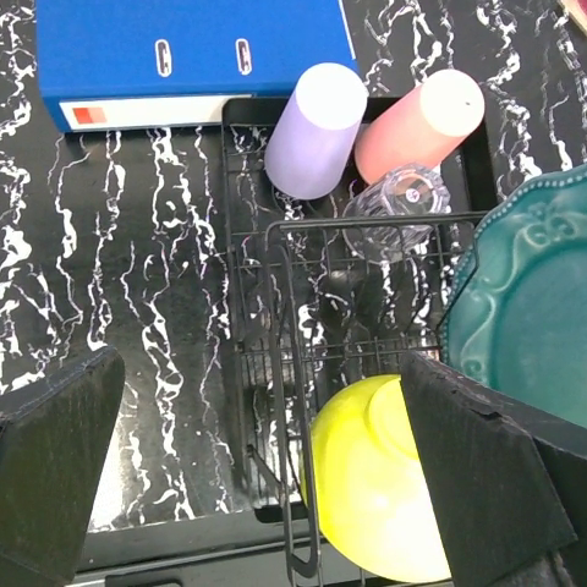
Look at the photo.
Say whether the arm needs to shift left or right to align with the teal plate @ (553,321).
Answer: Right
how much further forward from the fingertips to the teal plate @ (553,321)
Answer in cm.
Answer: Approximately 7.2 cm
